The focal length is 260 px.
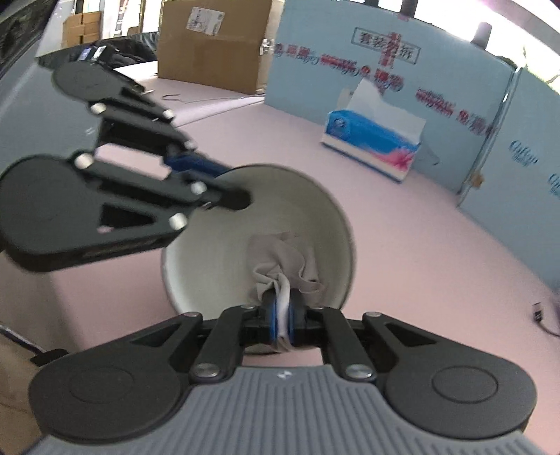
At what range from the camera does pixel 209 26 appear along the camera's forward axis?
53.1 cm

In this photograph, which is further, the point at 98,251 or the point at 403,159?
the point at 403,159

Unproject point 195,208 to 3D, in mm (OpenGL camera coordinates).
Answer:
(-46, 12, -132)

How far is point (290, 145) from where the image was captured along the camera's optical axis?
408mm

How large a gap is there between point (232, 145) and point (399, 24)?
382mm

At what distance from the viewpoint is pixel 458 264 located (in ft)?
0.881

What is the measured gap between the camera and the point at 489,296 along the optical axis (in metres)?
0.235

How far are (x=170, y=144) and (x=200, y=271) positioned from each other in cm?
7.8

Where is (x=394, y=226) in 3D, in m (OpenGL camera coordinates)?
(0.138, 0.007, -0.298)

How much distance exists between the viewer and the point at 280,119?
50.3 centimetres

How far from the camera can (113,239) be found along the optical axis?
0.270 feet

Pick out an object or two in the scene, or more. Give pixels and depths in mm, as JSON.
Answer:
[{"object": "crumpled grey-white cloth", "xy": [285, 266], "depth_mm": 151}, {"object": "cardboard box", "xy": [214, 39], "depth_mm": 550}, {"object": "bowl", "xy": [224, 224], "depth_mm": 151}]

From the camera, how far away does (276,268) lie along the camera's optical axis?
15.1 cm

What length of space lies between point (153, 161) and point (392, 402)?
0.353 meters

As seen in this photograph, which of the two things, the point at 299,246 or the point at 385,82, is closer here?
the point at 299,246

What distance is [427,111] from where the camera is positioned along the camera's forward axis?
38.3 cm

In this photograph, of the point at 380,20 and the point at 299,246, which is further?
the point at 380,20

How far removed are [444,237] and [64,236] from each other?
1.245ft
